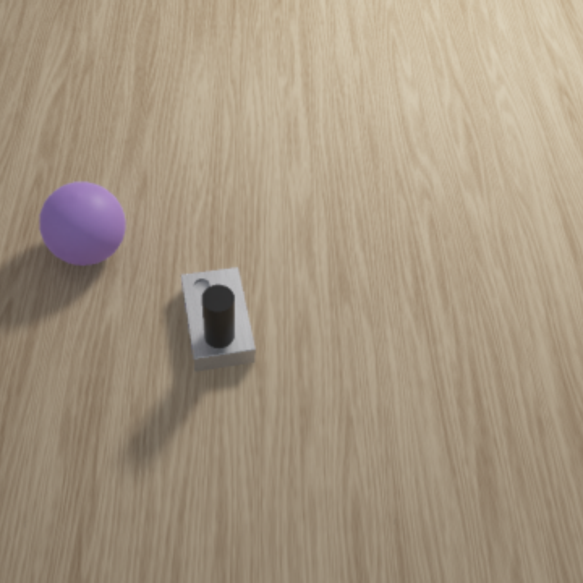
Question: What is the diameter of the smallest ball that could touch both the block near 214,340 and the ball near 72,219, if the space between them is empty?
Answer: 56 millimeters

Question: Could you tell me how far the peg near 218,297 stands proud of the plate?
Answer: 50 millimeters

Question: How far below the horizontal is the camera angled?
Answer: 55 degrees

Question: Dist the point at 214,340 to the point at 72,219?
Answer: 144 millimeters

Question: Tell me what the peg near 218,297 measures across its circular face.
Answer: 23 millimeters

